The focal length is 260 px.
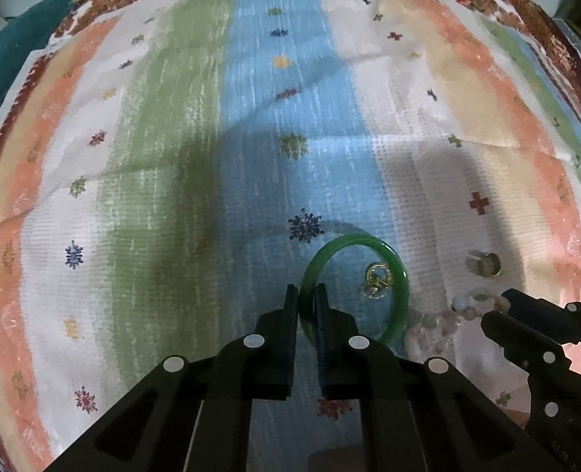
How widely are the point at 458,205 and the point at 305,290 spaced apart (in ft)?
0.451

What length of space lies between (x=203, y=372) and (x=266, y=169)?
0.135m

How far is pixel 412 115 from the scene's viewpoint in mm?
186

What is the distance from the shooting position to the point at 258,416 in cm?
12.8

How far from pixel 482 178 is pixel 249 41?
0.876ft

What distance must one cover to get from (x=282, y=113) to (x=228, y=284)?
0.434 feet

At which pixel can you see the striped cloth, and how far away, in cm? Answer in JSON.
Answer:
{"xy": [174, 188], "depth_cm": 16.9}

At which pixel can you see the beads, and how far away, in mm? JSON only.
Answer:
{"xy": [439, 323], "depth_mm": 144}

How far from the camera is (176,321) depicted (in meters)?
0.143

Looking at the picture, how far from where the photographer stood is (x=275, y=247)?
160 mm

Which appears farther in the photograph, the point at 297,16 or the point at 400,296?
the point at 297,16

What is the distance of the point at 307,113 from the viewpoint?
18.4cm

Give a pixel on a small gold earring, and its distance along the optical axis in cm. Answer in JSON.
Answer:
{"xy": [376, 278], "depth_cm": 15.4}

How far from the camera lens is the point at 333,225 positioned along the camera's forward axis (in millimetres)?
163

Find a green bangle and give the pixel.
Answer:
(389,254)

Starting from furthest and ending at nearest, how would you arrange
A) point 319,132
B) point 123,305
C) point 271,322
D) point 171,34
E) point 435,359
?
1. point 171,34
2. point 319,132
3. point 123,305
4. point 271,322
5. point 435,359

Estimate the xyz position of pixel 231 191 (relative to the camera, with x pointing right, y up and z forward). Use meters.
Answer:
(-0.040, 0.030, 0.169)

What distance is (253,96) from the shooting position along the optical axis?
0.630ft

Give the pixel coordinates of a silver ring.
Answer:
(485, 264)

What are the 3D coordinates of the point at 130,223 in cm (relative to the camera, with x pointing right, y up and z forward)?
(-11.5, 0.9, 16.0)

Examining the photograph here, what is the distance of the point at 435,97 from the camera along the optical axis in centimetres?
19.4

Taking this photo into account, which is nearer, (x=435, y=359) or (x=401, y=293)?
(x=435, y=359)
